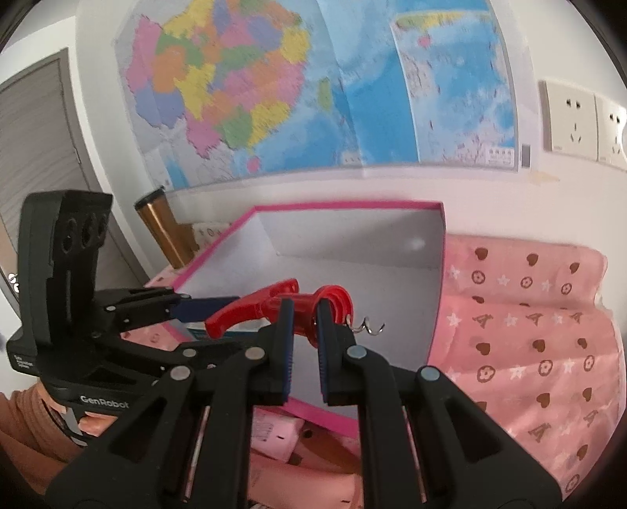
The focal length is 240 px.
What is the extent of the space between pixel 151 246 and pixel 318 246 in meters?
1.103

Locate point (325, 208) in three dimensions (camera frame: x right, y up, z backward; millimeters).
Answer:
(28, 52, -328)

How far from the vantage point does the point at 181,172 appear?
0.546 metres

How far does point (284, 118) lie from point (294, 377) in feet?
1.126

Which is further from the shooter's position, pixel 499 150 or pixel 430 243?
pixel 430 243

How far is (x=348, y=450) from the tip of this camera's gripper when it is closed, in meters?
0.154

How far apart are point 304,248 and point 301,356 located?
0.186m

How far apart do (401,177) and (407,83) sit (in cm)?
12.2

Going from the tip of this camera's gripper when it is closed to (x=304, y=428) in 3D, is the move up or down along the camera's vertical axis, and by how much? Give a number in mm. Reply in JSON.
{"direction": "down", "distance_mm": 136}

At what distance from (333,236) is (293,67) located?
0.251 m

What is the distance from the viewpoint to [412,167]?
269 mm

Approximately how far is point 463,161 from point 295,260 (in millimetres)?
304

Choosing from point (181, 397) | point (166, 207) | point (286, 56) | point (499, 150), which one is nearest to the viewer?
point (181, 397)

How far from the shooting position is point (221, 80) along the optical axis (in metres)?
0.325

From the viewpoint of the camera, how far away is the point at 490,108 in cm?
17.1

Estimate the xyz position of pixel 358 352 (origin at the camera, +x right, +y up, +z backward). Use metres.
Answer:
(0.019, -0.037, -0.077)

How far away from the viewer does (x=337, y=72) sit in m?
0.240

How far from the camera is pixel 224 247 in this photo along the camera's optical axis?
0.346m

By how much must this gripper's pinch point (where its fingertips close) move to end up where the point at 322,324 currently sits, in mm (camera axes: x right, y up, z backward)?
(6, 4, 32)

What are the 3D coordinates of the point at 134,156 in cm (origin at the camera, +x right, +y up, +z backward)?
(-60.9, 32.3, -66.5)

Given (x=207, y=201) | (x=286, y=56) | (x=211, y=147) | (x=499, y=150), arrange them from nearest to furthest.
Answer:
1. (x=499, y=150)
2. (x=286, y=56)
3. (x=211, y=147)
4. (x=207, y=201)

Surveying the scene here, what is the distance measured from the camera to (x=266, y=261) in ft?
1.403

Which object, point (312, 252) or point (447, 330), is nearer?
point (447, 330)

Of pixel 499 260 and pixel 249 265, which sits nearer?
pixel 499 260

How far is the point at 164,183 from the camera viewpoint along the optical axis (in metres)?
0.628

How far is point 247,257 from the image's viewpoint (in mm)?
389

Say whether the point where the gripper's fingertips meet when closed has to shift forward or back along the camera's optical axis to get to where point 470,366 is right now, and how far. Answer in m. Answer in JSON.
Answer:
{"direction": "forward", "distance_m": 0.050}
